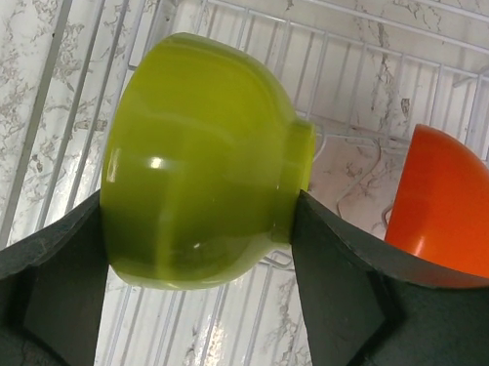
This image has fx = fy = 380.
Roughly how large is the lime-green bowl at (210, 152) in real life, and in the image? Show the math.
True span ≈ 9.1 cm
Edge pixels: (166, 288), (242, 52)
Span in the image = sqrt((242 - 166)^2 + (288 - 52)^2) = 248 px
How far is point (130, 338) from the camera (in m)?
0.277
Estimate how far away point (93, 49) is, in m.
0.286
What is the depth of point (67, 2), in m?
0.286
